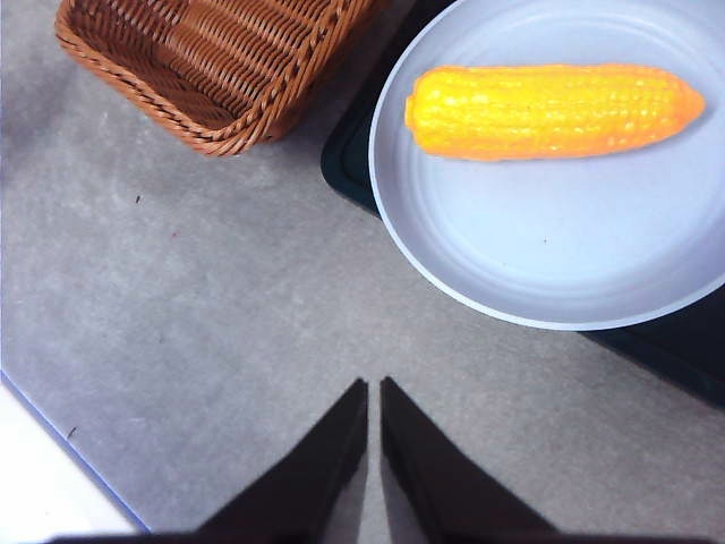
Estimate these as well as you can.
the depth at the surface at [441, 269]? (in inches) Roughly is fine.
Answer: 10
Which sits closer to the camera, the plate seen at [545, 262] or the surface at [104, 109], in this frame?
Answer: plate seen at [545, 262]
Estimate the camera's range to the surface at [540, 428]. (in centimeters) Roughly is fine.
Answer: 25
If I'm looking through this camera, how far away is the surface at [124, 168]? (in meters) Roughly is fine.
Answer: 0.37
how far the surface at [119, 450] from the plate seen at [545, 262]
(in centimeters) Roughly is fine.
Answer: 28
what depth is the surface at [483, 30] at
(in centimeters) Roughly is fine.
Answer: 30
